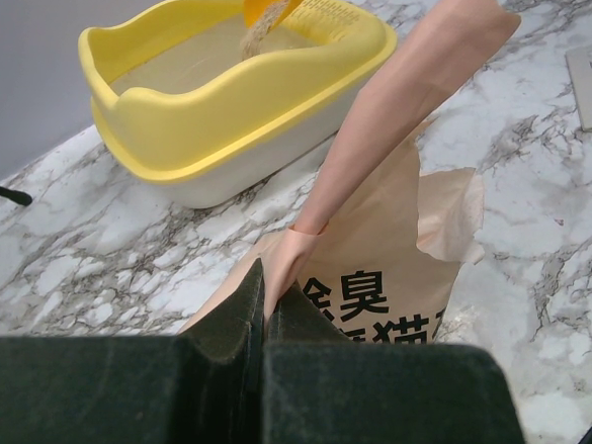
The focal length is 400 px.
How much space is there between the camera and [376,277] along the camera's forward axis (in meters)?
0.17

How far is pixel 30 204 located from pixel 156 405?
0.63 meters

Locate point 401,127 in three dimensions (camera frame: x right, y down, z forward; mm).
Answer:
(24, -21, 89)

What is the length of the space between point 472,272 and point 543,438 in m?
0.14

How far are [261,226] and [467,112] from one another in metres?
0.29

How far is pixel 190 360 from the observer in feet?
0.13

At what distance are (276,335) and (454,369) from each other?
5.3cm

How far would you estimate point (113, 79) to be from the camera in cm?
53.5

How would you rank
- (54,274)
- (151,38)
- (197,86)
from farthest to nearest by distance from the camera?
(197,86) → (151,38) → (54,274)

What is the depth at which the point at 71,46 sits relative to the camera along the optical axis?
1.883 feet

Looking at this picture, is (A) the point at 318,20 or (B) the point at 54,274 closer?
(B) the point at 54,274

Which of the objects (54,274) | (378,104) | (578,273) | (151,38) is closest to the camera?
(378,104)

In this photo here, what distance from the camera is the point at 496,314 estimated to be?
0.34 m

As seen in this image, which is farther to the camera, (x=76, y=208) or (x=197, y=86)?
(x=197, y=86)

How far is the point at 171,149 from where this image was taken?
0.38 metres

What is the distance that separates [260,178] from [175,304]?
0.570 feet

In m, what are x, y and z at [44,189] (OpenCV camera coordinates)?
(-0.366, -0.047, 0.565)

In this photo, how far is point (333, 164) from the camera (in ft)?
0.32

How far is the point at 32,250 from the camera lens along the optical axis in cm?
49.6

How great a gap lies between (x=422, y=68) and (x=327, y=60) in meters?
0.37

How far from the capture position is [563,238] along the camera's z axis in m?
0.37

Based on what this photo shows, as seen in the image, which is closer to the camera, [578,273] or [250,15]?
[578,273]

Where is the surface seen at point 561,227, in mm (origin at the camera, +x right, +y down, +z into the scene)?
(250, 5, 373)
